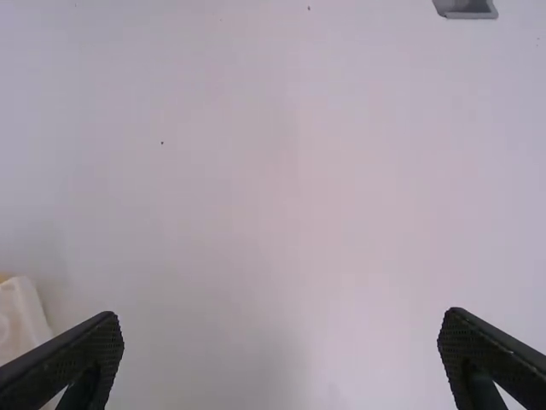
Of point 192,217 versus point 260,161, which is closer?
point 192,217

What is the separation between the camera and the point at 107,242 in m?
0.18

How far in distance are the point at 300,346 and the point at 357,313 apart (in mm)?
39

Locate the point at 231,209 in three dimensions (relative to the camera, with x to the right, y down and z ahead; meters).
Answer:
(-0.029, 0.001, 0.198)

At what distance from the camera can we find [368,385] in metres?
0.18

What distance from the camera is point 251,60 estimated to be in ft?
0.78

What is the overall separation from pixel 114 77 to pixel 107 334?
0.18 metres

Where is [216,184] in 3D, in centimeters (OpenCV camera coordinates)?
(-3.9, -1.5, 20.1)

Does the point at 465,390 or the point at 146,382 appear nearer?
the point at 465,390

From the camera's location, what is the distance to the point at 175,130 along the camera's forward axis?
207mm

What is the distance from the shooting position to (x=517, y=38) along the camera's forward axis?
0.31m

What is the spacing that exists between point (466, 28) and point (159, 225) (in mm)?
315

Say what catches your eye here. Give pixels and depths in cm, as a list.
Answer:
- pale block [19, 315]: 14.1 cm

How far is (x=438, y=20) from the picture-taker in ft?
0.97

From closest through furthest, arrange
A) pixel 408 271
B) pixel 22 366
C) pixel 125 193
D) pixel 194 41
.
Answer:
pixel 22 366 < pixel 125 193 < pixel 408 271 < pixel 194 41

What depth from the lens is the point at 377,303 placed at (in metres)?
0.20

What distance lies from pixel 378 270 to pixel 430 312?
0.04m

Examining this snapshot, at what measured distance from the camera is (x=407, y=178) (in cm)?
23.1
